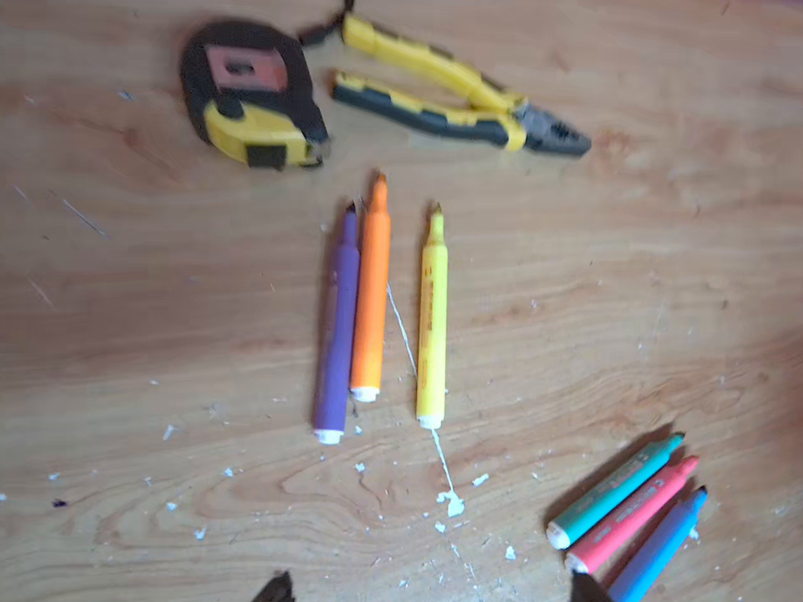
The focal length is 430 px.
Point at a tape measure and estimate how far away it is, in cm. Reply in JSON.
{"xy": [245, 73], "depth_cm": 20.7}
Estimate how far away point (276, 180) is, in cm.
23.9
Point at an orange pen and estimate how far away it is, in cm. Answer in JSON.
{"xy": [377, 225], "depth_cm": 24.1}
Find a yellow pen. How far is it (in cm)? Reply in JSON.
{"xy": [433, 315], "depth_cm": 24.8}
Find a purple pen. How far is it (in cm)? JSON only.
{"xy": [343, 276], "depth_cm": 23.1}
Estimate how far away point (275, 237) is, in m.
0.234
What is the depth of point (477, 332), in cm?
26.7
